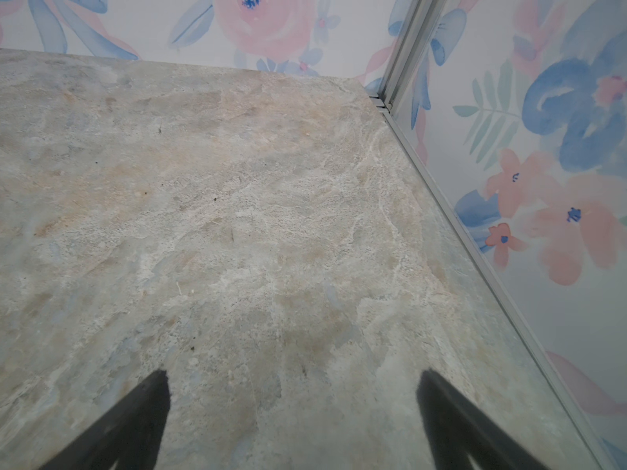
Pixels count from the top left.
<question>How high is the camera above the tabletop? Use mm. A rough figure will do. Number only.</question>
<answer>197</answer>
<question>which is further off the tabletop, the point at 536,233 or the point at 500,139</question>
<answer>point at 500,139</answer>
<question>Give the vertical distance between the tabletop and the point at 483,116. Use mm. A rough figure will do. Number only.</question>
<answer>56</answer>
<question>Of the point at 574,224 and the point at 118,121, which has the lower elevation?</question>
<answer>point at 118,121</answer>
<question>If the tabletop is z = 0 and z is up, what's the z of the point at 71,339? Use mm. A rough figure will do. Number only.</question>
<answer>0</answer>
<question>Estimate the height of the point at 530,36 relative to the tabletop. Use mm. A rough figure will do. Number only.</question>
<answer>132</answer>
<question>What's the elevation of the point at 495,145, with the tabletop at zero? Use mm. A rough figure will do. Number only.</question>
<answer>43</answer>
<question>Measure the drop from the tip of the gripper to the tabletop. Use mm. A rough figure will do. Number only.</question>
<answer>92</answer>
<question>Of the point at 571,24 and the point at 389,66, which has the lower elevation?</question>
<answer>point at 389,66</answer>
